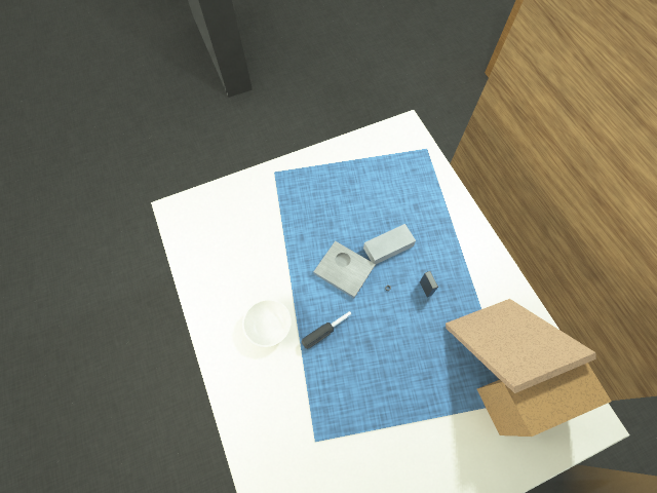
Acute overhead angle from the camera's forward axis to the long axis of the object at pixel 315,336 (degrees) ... 56°
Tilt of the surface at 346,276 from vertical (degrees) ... 90°
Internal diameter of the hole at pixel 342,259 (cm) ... 2.9 cm
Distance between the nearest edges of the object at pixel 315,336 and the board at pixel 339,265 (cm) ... 2.8 cm
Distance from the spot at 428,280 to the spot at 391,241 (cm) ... 10.4 cm
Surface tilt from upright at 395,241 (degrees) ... 90°
